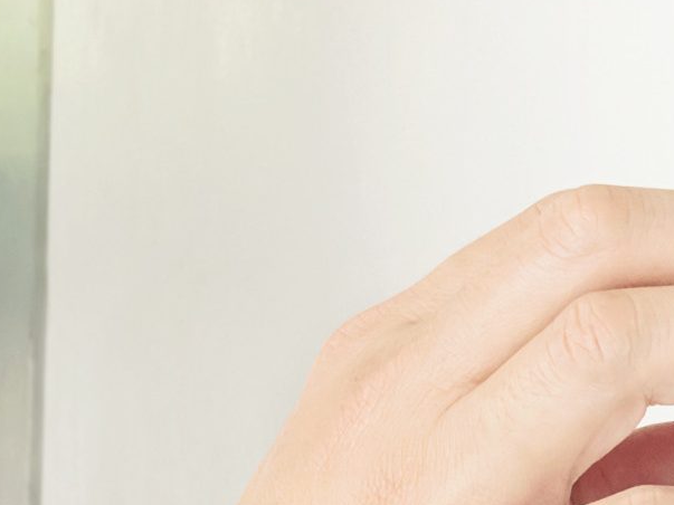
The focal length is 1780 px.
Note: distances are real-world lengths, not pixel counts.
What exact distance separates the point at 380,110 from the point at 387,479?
15.5 inches

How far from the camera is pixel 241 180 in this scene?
1.07 meters

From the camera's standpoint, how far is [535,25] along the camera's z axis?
759 mm

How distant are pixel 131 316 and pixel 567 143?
0.59 m

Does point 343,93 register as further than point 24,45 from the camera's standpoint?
No

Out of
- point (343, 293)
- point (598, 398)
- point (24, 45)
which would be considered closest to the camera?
point (598, 398)

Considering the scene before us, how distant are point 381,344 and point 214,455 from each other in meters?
0.55

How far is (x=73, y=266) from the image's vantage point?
4.55 ft

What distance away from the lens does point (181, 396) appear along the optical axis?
1160mm

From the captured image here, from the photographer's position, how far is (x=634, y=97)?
687 millimetres

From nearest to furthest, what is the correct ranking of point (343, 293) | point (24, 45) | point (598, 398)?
point (598, 398)
point (343, 293)
point (24, 45)

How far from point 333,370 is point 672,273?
5.9 inches

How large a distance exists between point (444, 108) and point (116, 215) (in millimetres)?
500

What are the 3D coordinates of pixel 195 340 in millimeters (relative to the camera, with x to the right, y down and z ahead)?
(-91, 56, 1141)

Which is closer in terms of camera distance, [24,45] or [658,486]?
[658,486]

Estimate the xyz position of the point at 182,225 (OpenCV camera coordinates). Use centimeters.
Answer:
(-10, -2, 116)

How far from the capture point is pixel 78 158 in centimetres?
137

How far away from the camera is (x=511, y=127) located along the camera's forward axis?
2.57ft

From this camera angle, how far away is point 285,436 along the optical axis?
0.60 metres

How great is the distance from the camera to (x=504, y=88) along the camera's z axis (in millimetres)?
787

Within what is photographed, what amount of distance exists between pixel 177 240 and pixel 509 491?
0.69m

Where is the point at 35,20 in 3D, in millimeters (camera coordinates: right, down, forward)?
(-255, -195, 1504)

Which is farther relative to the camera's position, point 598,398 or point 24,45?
point 24,45
